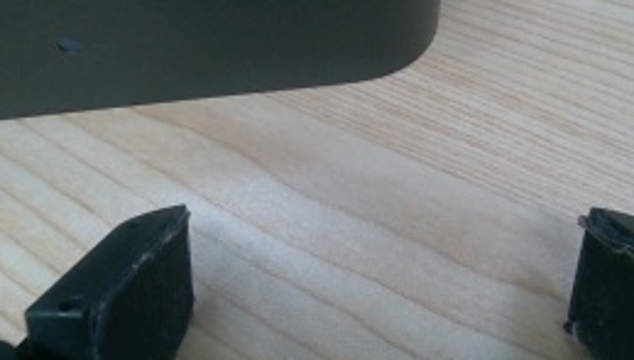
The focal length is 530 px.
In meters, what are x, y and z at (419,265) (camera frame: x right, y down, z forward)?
(0.021, 0.018, 0.107)

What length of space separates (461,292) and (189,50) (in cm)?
7.7

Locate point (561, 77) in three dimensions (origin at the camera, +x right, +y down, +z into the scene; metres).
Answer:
(0.061, -0.026, 0.133)

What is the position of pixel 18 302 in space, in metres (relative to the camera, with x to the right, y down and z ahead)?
(-0.059, 0.024, 0.105)

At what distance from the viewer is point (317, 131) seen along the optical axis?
0.414ft

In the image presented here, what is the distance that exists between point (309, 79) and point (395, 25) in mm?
24

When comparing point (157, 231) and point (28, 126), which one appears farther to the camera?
point (28, 126)

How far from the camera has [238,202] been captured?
0.12 meters

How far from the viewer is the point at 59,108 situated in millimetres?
129

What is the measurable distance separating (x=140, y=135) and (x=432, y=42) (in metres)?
0.08

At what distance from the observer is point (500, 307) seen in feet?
0.33

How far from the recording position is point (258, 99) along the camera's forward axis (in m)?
0.13

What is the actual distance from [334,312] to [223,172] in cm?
4.1

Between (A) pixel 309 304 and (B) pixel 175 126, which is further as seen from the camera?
(B) pixel 175 126

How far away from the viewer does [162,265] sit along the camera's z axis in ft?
0.25

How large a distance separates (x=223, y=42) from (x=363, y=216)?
48 millimetres

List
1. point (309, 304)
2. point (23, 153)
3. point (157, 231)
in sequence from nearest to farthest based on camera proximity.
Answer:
point (157, 231), point (309, 304), point (23, 153)

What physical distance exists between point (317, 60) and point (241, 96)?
21 mm

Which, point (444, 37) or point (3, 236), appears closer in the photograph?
point (3, 236)

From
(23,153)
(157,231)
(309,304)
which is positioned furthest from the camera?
(23,153)

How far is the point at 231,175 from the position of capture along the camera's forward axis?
0.12 m

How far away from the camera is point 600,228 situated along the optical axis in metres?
0.08

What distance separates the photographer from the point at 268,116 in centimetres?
12.9
